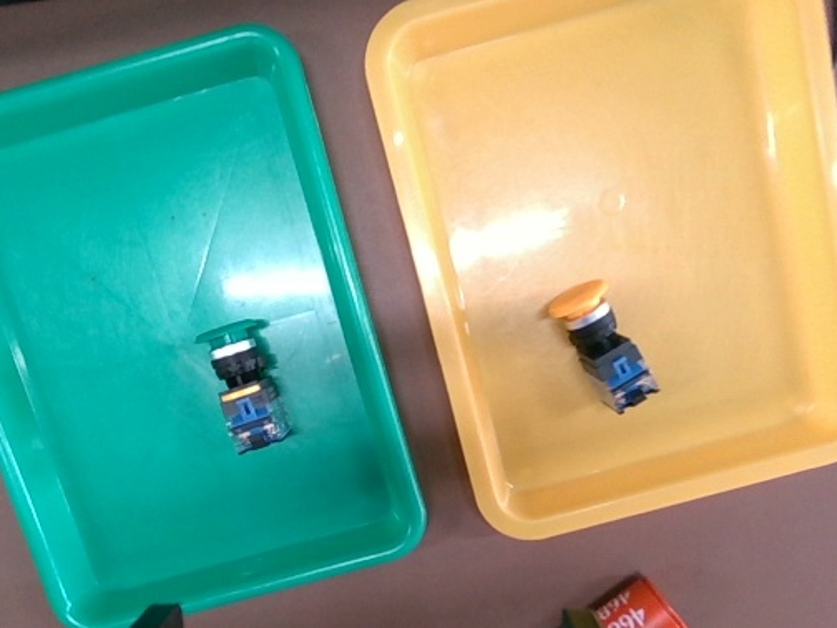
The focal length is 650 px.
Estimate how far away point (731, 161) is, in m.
0.405
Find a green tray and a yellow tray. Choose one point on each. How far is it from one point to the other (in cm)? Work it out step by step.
Green tray: at (108, 213), depth ~ 40.2 cm
Yellow tray: at (640, 140), depth ~ 40.1 cm
Difference in the image plane ~ 33.7 cm
Depth difference = 40.2 - 40.1 = 0.1 cm
Total distance = sqrt(difference in the image plane**2 + depth difference**2) = sqrt(33.7**2 + 0.1**2) = 33.7 cm
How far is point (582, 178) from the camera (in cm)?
40.4
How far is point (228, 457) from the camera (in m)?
0.428
